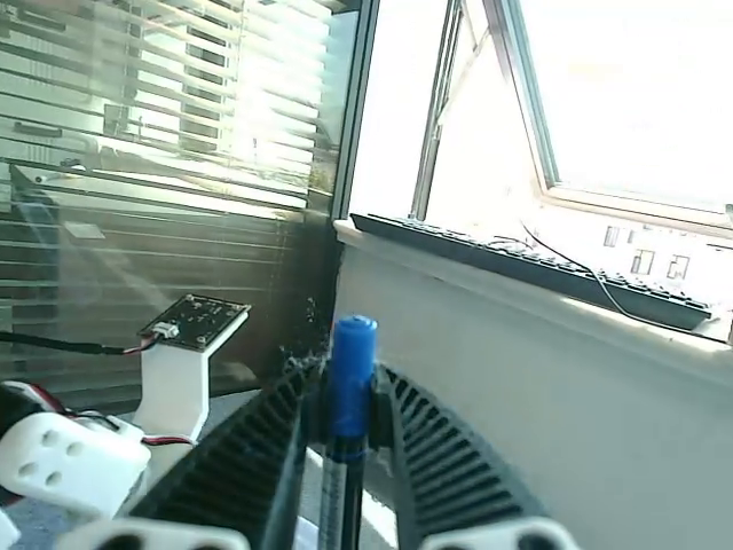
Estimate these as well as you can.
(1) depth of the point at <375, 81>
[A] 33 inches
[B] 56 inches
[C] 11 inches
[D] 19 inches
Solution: [A] 33 inches
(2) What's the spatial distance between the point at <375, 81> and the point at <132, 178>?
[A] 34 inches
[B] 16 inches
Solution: [B] 16 inches
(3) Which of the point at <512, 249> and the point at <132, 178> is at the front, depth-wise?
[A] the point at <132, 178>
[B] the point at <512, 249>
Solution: [B] the point at <512, 249>
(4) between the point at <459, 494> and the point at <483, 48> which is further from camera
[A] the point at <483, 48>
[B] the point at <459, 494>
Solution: [A] the point at <483, 48>
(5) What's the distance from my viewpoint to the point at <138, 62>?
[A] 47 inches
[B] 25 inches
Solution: [B] 25 inches
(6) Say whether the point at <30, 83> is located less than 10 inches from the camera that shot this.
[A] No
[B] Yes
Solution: [A] No
